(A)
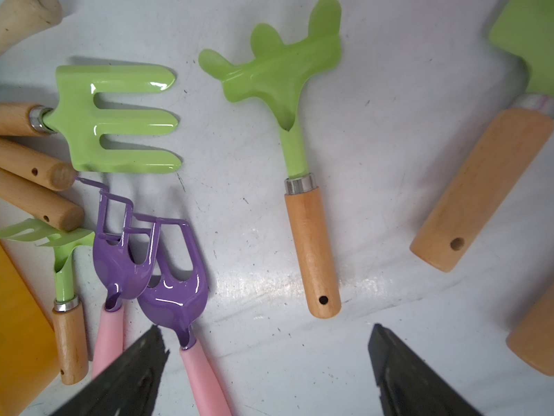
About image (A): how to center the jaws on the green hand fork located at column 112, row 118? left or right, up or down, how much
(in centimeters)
11.4 centimeters to the left, then 6.7 centimeters up
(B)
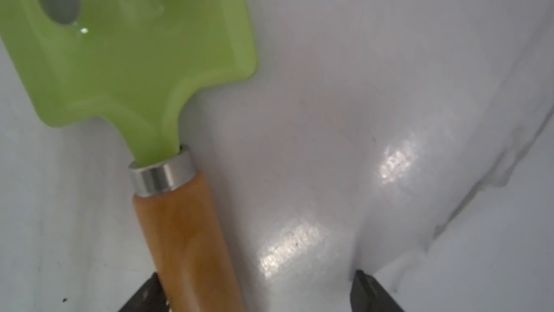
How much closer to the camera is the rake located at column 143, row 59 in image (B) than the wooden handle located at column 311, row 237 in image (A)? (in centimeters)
6.6 centimeters
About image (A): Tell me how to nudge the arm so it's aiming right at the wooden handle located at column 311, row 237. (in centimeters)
2.4 centimeters to the right, then 1.0 centimeters up
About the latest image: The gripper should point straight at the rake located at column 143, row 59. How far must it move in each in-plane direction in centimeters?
3.3 centimeters to the left, then 7.1 centimeters up
